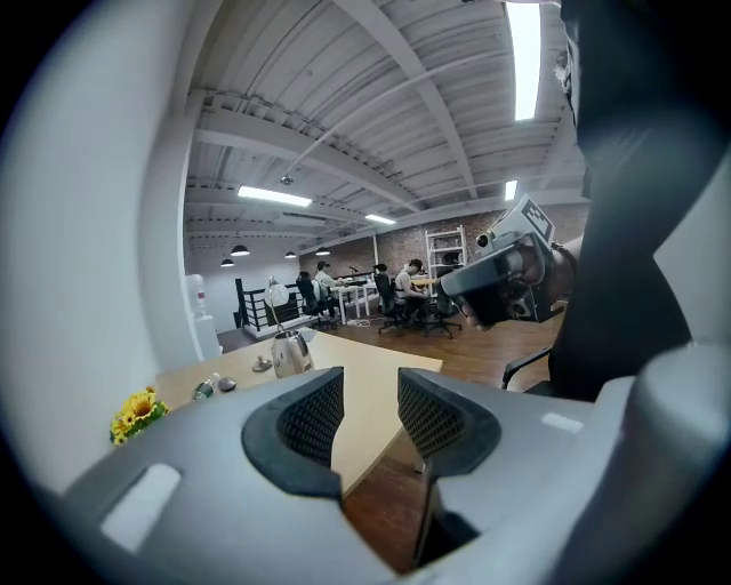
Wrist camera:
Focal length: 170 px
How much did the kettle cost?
Can't tell from the photo

what depth is the teapot @ x=290, y=354 at
0.56 m

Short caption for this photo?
Gripper's view of an open office

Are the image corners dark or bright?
The corners are dark, with a rounded fisheye vignette.

